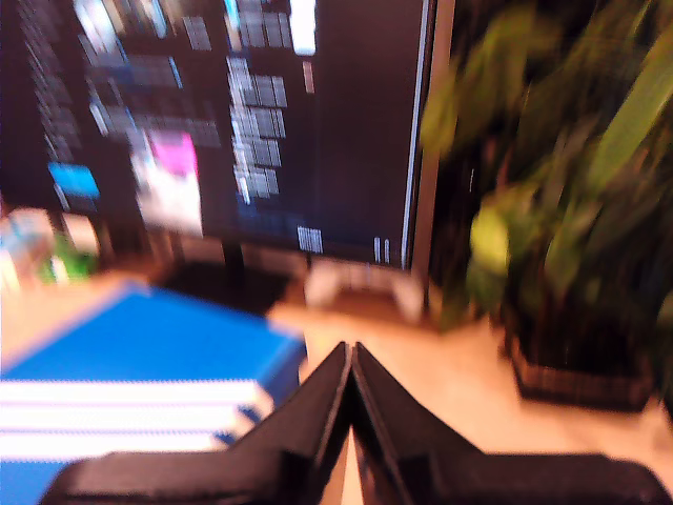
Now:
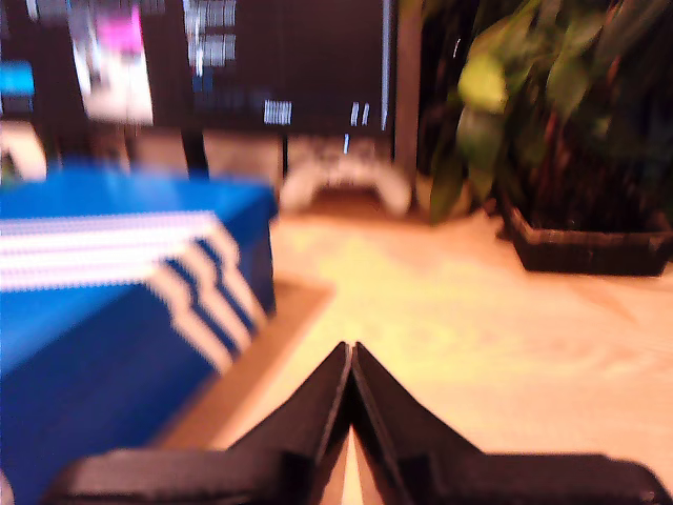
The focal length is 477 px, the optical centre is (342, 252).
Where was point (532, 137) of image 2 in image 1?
[532, 285]
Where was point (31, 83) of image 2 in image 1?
[94, 187]
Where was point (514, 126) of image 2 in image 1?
[517, 275]
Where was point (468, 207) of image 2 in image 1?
[475, 312]
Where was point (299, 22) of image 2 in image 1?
[334, 172]
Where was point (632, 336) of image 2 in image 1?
hidden
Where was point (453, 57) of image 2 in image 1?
[469, 191]
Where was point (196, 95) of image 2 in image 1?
[240, 215]
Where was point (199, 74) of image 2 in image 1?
[247, 201]
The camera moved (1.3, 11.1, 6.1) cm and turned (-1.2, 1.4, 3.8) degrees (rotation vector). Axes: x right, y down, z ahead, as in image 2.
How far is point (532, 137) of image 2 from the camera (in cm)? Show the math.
In image 1: (532, 285)
Lens distortion: small
Corrected for the turn = (532, 285) rotated by (1.2, -1.4, -3.8) degrees = (520, 263)
Shift in y = 263 − 137 = 126 px
Pixels from centre = 263 − 252 = 11 px
Depth = (focal length × move down − pixels from centre × move ahead) / shift = (477 × 11.1 − 11 × 6.1) / 126 = (5294.7 − 67.1) / 126 = 5227.6 / 126 = 41.5 cm
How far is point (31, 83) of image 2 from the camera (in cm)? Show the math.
In image 1: (94, 187)
Lens distortion: small
Corrected for the turn = (94, 187) rotated by (1.2, -1.4, -3.8) degrees = (74, 193)
Shift in y = 193 − 83 = 110 px
Pixels from centre = 193 − 252 = -59 px
Depth = (focal length × move down − pixels from centre × move ahead) / shift = (477 × 11.1 − (-59) × 6.1) / 110 = (5294.7 − (-359.9)) / 110 = 5654.6 / 110 = 51.4 cm
